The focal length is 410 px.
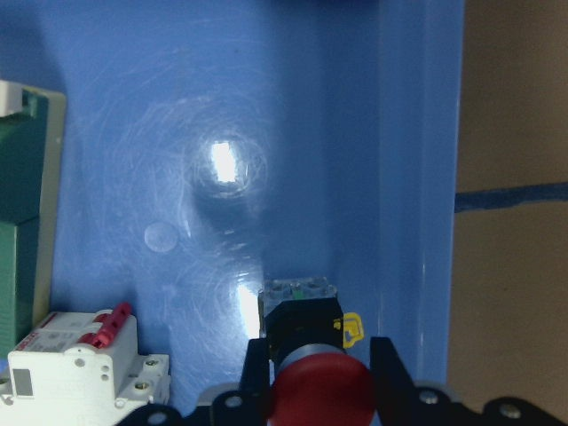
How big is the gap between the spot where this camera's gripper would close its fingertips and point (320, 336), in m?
0.012

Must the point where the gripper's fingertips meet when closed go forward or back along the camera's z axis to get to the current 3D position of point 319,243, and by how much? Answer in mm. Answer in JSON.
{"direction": "forward", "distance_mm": 45}

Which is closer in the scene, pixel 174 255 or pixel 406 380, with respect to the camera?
pixel 406 380

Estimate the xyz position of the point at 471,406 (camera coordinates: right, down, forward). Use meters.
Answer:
(0.108, 0.114, 0.241)

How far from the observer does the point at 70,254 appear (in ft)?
0.665

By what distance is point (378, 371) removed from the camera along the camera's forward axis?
0.133 m

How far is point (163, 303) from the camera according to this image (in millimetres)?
212

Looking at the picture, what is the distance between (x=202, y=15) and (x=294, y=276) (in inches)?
5.05

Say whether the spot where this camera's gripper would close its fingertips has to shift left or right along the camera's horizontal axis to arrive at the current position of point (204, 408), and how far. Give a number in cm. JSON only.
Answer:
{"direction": "left", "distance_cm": 3.5}

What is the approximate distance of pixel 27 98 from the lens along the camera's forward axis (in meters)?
0.163

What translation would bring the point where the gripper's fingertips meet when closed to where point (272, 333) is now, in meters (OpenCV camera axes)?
(-0.018, -0.010, 0.005)

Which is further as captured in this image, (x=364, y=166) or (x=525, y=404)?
(x=364, y=166)

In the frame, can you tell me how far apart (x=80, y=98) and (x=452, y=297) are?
0.209 m

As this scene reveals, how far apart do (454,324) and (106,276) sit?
0.611ft

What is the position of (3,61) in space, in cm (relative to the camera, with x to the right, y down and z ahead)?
(-12.4, -6.6, 17.7)

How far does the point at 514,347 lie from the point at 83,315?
23.3 cm

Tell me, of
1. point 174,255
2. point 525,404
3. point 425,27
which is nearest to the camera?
point 525,404

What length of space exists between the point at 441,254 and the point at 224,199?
4.44 inches

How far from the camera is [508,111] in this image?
0.639 ft

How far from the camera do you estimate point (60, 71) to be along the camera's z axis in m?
0.180

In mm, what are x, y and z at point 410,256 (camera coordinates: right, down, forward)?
(62, 22, 208)

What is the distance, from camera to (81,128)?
0.187 meters

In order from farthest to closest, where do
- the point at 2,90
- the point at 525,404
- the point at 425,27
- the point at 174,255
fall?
the point at 174,255
the point at 425,27
the point at 2,90
the point at 525,404

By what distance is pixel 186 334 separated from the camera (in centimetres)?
21.8

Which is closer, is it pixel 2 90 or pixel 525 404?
pixel 525 404

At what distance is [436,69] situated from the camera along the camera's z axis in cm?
18.3

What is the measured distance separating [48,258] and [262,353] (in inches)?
4.81
